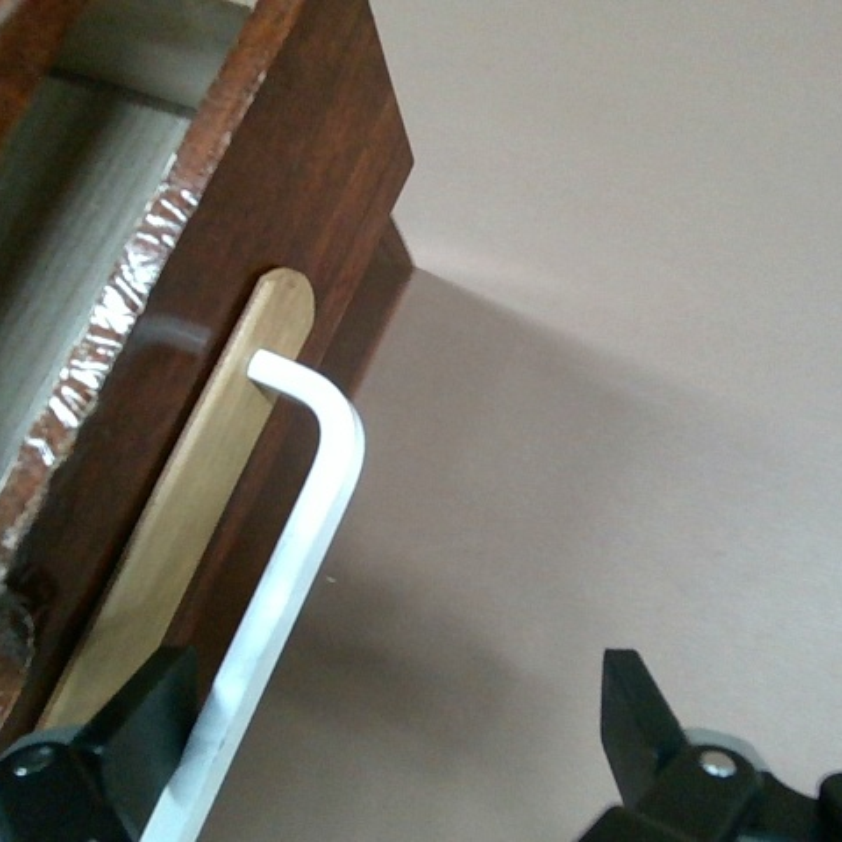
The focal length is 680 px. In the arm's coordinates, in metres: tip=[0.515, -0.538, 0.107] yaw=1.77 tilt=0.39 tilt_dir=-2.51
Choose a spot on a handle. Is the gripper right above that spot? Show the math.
Handle: pixel (290, 579)
Where the gripper would land: (472, 655)
Offset right in the picture ≈ -0.014 m
Offset up in the picture ≈ 0.023 m
Picture right, in the arm's axes = (cos(yaw), sin(yaw)) = (cos(1.77), sin(1.77)) = (-0.198, 0.980)
Picture up, in the arm's axes = (-sin(yaw), cos(yaw)) = (-0.980, -0.198)
Move = offset right × picture right + offset up × picture up = -0.014 × (-0.198, 0.980) + 0.023 × (-0.980, -0.198) = (-0.020, -0.018) m
New position = tip + move = (0.515, -0.538) + (-0.020, -0.018) = (0.495, -0.556) m
Length of the move = √((-0.020)² + (-0.018)²) = 0.027 m
Lined up (within 0.02 m)? 0.027 ≥ 0.02, so no
